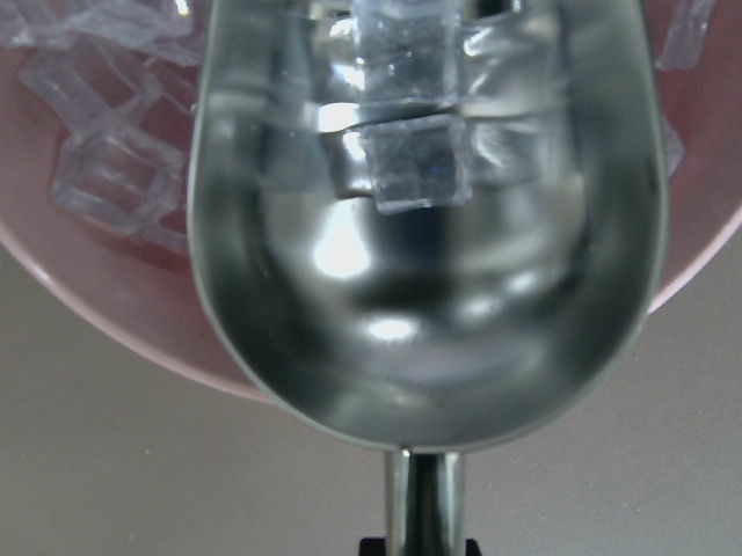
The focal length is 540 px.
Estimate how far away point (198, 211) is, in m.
0.11
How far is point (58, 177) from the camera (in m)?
0.14
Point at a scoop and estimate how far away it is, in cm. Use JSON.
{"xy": [429, 329], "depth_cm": 11.8}
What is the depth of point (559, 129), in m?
0.12
